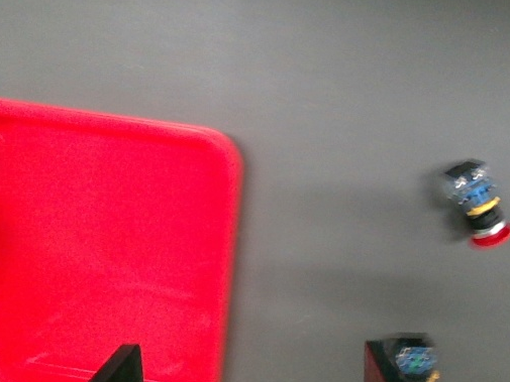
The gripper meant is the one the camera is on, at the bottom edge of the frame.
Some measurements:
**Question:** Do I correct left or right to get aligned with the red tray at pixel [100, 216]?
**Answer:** Left

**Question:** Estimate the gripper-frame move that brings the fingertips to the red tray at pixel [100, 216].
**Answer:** Left: 17.7 cm / up: 4.6 cm / forward: 24.7 cm

